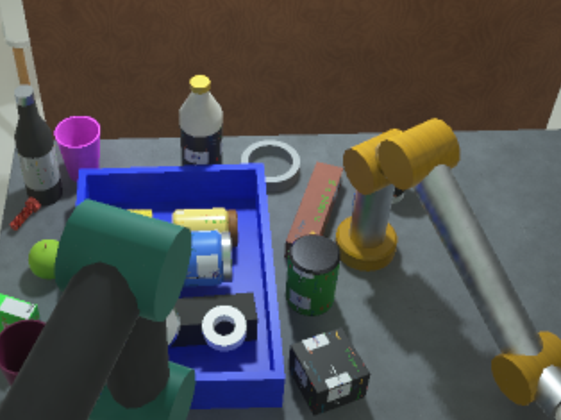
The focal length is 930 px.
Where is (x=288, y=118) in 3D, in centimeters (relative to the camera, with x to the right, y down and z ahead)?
(1.6, -19.9, 204.5)

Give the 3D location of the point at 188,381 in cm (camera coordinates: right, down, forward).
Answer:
(-10.7, 19.9, 107.8)

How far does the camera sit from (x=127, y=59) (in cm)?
188.6

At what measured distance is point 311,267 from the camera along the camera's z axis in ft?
4.369

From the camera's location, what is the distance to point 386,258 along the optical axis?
1.458 m

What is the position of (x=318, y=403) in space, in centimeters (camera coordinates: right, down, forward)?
(5.0, 26.1, 127.6)

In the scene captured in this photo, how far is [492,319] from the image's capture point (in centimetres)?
126.2

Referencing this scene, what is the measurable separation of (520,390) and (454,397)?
104 mm

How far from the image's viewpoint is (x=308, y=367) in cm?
127.8

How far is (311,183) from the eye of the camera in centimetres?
153.5

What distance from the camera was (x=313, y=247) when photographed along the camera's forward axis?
1.356 meters

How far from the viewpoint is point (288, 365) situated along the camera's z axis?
134.0 cm

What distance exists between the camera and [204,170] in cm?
149.5
